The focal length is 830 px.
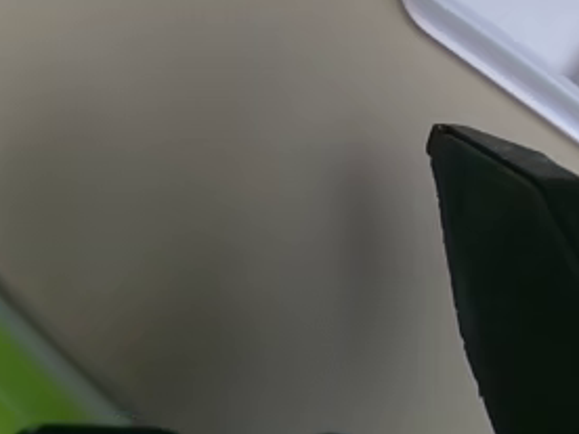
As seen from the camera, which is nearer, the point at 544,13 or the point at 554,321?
the point at 554,321

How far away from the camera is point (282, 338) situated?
0.175 m

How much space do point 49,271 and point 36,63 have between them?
48 mm

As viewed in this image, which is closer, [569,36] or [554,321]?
[554,321]

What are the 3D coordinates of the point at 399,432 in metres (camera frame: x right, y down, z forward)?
(0.020, 0.041, 0.173)

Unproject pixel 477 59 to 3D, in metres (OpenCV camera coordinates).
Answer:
(0.039, -0.033, 0.180)

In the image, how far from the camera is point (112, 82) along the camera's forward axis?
18.1 cm

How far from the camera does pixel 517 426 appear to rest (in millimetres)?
103

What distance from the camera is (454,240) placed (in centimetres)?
12.0

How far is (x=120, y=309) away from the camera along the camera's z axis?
0.176 meters

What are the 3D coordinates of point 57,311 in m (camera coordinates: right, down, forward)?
(-0.050, 0.021, 0.177)

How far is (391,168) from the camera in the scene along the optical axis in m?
0.178

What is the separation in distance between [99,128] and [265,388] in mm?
65

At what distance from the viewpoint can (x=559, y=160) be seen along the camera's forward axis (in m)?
0.178

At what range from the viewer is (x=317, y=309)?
176 mm

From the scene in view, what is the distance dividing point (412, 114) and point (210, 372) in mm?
68

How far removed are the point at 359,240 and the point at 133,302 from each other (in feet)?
0.161

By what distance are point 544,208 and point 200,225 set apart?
92 millimetres

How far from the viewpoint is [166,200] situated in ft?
0.586

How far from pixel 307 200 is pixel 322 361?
0.033m

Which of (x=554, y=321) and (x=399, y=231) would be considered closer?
(x=554, y=321)
